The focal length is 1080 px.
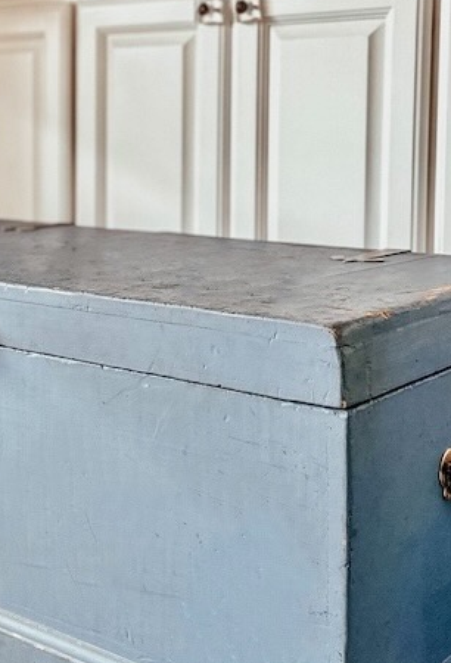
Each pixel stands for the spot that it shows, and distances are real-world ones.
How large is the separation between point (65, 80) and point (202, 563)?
39.3 inches

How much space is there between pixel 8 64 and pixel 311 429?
114 centimetres

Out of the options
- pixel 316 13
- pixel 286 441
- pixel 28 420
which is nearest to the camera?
pixel 286 441

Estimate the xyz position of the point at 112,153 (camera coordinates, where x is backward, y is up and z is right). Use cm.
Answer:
(-173, 29, -18)

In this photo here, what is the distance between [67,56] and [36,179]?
0.73 ft

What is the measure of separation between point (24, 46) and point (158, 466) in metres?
1.02

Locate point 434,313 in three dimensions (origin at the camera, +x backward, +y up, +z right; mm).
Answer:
(-1007, 19, 187)

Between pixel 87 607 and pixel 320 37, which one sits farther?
pixel 320 37

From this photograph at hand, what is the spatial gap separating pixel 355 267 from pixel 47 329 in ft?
1.12

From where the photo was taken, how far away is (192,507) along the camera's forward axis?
3.28 ft

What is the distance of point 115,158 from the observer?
1725 mm

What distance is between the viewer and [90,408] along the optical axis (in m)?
1.05

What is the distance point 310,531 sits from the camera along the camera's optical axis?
3.07 ft

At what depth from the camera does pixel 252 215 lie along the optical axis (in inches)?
62.5

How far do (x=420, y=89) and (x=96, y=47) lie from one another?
1.86ft

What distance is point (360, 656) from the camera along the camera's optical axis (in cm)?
96

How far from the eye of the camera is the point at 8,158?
186 cm

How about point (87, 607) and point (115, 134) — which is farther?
point (115, 134)

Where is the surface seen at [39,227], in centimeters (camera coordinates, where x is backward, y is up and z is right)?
(-157, 15, -27)

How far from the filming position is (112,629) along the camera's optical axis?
1.08 meters

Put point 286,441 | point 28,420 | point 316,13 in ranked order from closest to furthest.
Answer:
point 286,441, point 28,420, point 316,13

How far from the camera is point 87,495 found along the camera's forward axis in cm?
107

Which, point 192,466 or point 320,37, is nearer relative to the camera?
point 192,466
